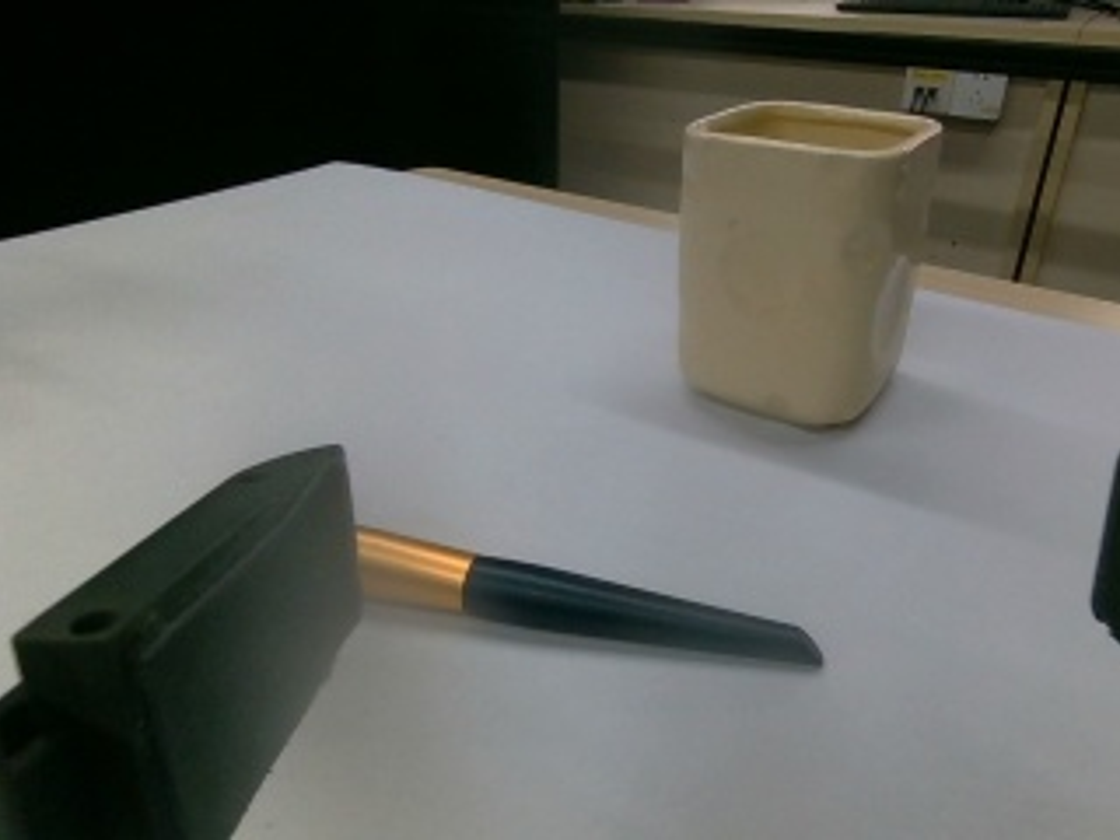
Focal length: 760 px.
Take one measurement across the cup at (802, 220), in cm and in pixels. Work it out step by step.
Actual size ≈ 13.3 cm
Edges: (779, 419), (816, 106)
Size in the image = √((816 - 779)² + (419 - 106)²) = 315 px
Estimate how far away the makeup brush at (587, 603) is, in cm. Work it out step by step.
Actual size ≈ 1.5 cm
Edges: (581, 633), (593, 579)
Size in the image = √((593 - 581)² + (633 - 579)²) = 55 px
Depth = focal length · actual size / size in the image = 760 · 1.5 / 55 = 20.7 cm
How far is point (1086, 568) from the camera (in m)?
0.233
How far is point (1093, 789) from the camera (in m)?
0.171
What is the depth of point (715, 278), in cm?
28.5
